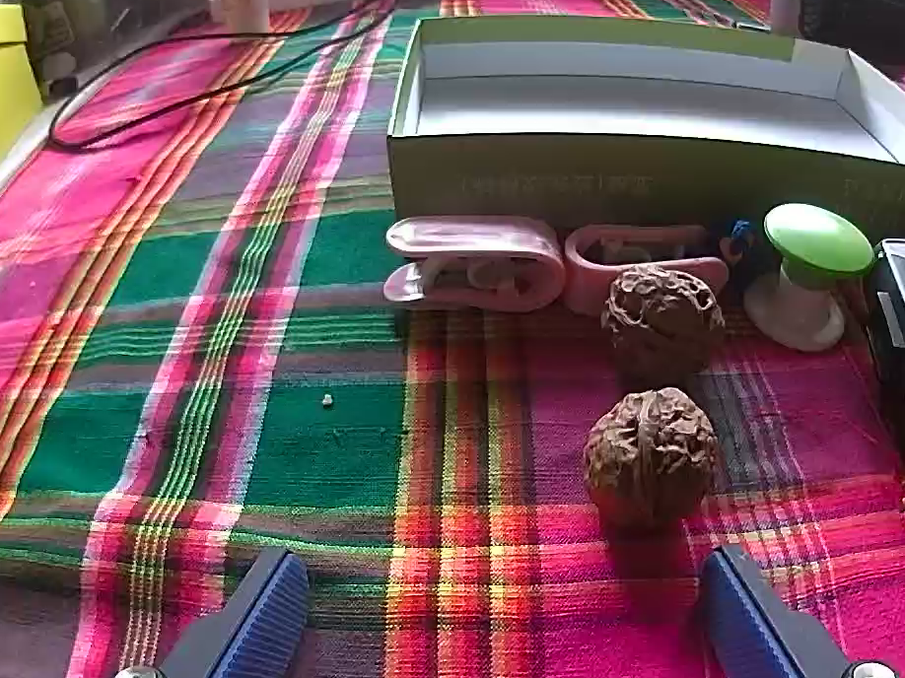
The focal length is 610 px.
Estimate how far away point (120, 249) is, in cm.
19.6
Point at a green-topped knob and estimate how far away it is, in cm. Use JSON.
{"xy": [813, 273], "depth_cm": 14.1}
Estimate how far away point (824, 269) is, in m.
0.138
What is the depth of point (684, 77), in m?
0.279
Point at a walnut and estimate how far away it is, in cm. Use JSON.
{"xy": [661, 317], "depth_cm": 13.5}
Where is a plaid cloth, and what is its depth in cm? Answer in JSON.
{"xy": [210, 317], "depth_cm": 17.0}
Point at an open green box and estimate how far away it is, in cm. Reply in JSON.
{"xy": [663, 174], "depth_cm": 17.4}
